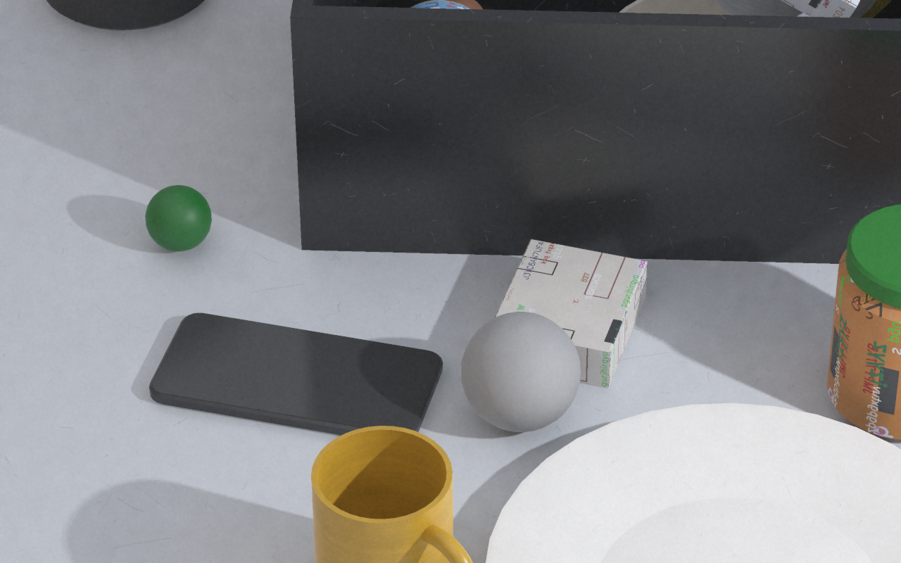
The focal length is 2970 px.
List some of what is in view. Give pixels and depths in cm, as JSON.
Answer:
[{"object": "phone", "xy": [294, 376], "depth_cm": 168.7}, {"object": "box", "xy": [581, 300], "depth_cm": 170.5}]

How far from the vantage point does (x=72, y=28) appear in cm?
196.7

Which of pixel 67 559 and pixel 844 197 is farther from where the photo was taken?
pixel 844 197

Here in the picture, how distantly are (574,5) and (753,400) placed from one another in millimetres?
400

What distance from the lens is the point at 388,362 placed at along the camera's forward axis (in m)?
1.695

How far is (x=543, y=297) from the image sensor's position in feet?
5.603

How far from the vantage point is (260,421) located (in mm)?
1668

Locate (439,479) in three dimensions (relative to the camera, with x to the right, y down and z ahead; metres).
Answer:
(-0.006, 0.103, 1.538)

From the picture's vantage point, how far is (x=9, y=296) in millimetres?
1755

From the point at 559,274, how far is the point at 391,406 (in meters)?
0.134

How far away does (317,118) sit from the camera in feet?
5.653

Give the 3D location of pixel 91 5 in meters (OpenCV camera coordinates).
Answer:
(-0.236, -0.182, 1.952)

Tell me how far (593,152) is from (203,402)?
271mm

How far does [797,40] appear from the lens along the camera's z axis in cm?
167.2

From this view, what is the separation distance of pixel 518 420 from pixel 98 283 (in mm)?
291

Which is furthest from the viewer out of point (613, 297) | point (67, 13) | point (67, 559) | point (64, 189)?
point (67, 13)

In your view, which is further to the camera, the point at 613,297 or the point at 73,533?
the point at 613,297

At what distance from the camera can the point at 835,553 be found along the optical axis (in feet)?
5.187
